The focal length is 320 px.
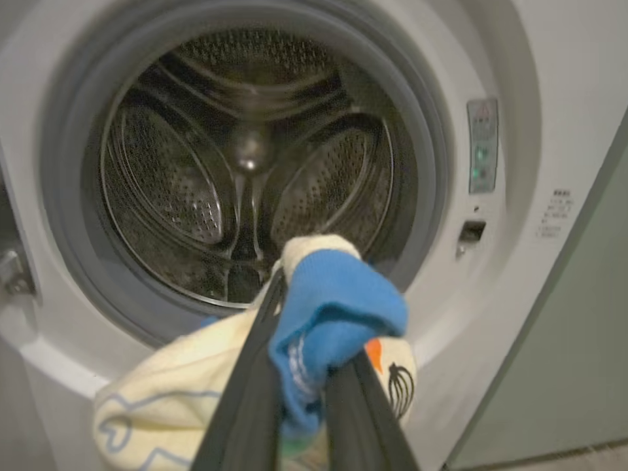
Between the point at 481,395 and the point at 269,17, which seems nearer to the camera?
the point at 269,17

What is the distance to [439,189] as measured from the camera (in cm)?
27.4

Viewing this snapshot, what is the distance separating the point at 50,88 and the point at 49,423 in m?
0.33

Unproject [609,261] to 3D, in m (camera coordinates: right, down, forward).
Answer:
(0.305, 0.027, 0.333)

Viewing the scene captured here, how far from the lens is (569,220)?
0.967ft

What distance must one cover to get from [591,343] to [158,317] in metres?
0.51

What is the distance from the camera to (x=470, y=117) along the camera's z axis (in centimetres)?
25.0

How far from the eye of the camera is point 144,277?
0.33 metres

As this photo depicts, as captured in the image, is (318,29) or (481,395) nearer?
(318,29)

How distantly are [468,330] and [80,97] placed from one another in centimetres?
39.3

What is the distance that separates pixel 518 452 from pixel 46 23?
0.75 metres

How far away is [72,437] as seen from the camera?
0.34m

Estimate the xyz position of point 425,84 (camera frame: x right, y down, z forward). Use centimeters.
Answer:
(8.1, -11.0, 23.4)

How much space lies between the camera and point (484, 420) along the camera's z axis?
1.435ft

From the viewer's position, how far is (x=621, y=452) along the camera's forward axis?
0.66 metres

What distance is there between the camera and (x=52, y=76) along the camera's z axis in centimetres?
19.5

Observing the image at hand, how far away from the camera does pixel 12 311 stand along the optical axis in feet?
0.87

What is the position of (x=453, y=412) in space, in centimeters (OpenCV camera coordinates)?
(17.6, 22.5, 41.4)

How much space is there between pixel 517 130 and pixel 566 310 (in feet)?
0.74

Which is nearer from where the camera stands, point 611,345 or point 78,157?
point 78,157

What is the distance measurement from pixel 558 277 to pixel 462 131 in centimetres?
19.5
